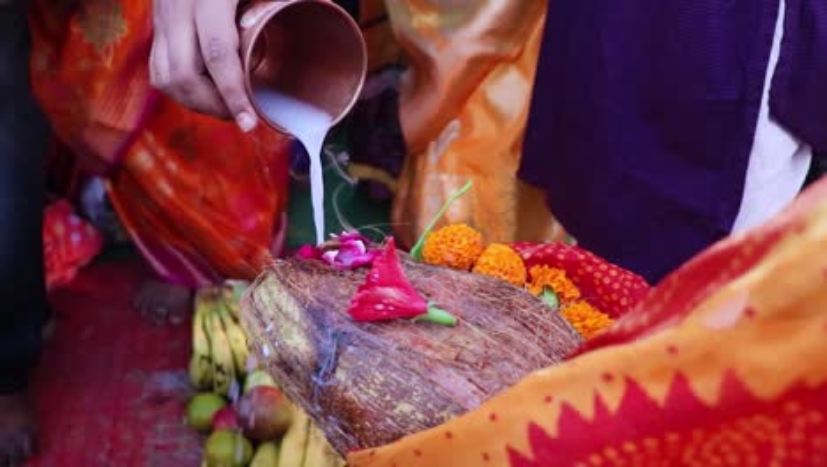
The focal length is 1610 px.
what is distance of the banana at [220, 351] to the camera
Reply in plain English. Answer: The banana at [220, 351] appears at a camera distance of 6.1 ft.
